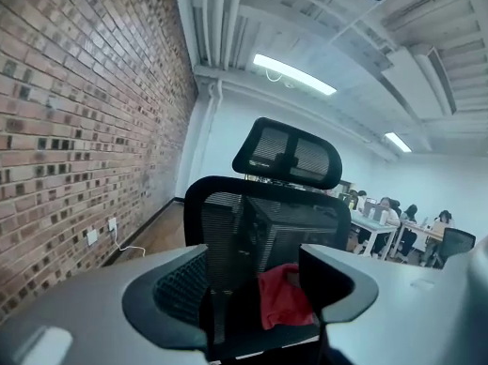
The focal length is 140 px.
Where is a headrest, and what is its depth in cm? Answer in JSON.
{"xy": [275, 150], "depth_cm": 39.4}
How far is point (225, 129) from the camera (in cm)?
266.3
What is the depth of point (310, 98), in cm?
251.2
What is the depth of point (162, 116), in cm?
141.6
